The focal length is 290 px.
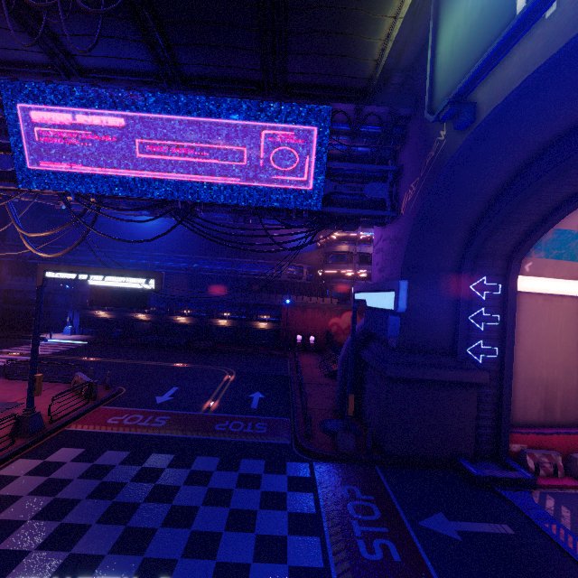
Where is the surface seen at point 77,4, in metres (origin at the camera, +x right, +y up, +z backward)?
(-6.98, 9.37, -9.53)

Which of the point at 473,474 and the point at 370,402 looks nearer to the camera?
the point at 473,474

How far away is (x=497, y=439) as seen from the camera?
12836mm

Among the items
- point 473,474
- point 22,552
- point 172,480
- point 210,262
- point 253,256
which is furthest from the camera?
point 253,256

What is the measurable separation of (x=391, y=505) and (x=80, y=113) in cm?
1964

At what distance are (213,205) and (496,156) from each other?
38.6 feet

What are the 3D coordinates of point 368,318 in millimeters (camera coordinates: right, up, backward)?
(2839, -1055, -10383)

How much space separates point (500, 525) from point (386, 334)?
24.1 feet

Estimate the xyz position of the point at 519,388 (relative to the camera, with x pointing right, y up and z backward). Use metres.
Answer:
(10.90, -4.72, -13.66)

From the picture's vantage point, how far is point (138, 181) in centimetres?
1330

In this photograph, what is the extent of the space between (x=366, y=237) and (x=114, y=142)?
29.0 metres

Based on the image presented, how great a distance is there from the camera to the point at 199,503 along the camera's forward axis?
922 cm

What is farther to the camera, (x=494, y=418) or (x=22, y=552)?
(x=494, y=418)

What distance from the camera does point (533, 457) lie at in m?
12.0

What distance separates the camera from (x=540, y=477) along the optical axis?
11.8 metres

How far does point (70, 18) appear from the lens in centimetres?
1004

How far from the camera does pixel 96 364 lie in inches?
945

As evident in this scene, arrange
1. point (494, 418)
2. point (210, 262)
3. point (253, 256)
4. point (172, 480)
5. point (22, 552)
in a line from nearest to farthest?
point (22, 552), point (172, 480), point (494, 418), point (210, 262), point (253, 256)

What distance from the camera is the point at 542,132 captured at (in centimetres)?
834

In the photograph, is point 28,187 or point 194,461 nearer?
point 194,461

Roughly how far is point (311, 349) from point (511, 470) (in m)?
23.9

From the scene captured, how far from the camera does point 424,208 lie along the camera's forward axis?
11.5 metres

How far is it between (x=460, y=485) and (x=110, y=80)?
2184cm
